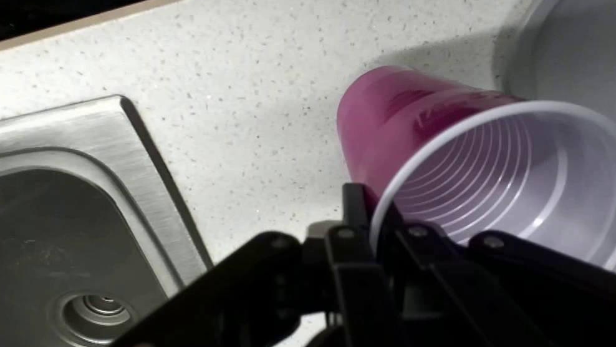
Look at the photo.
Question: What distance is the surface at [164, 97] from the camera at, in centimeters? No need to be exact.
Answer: approximately 28 centimeters

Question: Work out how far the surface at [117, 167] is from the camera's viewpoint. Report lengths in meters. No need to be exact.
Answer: approximately 0.30 meters

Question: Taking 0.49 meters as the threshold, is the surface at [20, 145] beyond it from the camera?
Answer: nope

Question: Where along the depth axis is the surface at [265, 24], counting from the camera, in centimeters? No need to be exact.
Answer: approximately 26 centimeters

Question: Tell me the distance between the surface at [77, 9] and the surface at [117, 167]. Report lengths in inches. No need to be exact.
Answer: approximately 17 inches

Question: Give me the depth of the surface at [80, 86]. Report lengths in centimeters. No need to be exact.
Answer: approximately 27 centimeters

